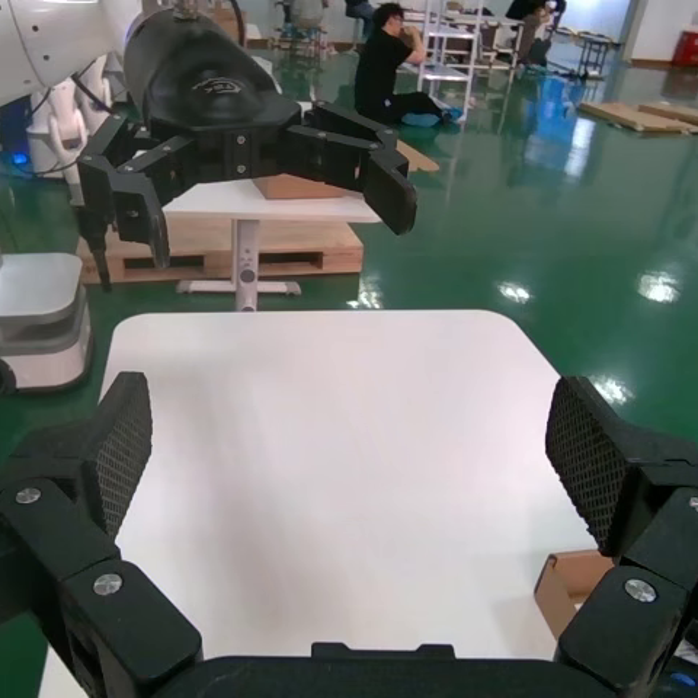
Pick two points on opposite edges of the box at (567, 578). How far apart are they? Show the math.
Actual size: about 6.8 cm
Endpoints: (541, 614), (589, 550)
Size in the image = sqrt((589 - 541)^2 + (614 - 550)^2) = 80 px
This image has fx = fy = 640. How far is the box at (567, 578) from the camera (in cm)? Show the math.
Distance from the camera = focal length * actual size / size in the image = 640 * 6.8 / 80 = 54.4 cm
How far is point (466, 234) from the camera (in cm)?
325.0
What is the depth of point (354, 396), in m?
0.782
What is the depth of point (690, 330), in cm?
246.7
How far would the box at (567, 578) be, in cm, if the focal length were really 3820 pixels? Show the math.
Distance from the camera = focal length * actual size / size in the image = 3820 * 6.8 / 80 = 324.7 cm
